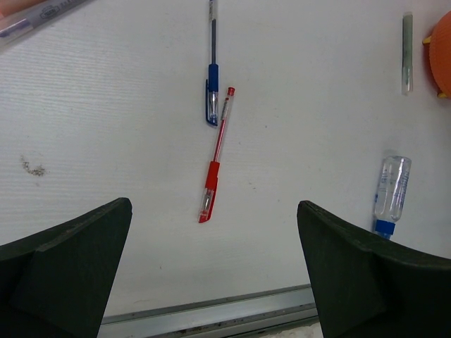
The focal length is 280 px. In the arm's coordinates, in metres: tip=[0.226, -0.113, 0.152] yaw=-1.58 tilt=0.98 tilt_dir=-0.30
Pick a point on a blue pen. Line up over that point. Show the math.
Blue pen: at (212, 84)
Going straight down, the gripper lands at: (163, 194)
Error right in the image ≈ 0.047 m
Error up in the image ≈ 0.115 m
Image right, in the arm's axes = (cos(yaw), sin(yaw)) = (cos(-1.58), sin(-1.58)) = (-0.009, -1.000)
Image up, in the arm's axes = (-sin(yaw), cos(yaw)) = (1.000, -0.009)
Move = error right × image right + error up × image up = 0.047 × (-0.009, -1.000) + 0.115 × (1.000, -0.009) = (0.115, -0.048) m
Target = tip + move = (0.226, -0.113) + (0.115, -0.048) = (0.341, -0.161) m
Distance to move = √(0.115² + (-0.048)²) = 0.125 m
Lined up to begin with (within 0.02 m)? 0.125 ≥ 0.02, so no
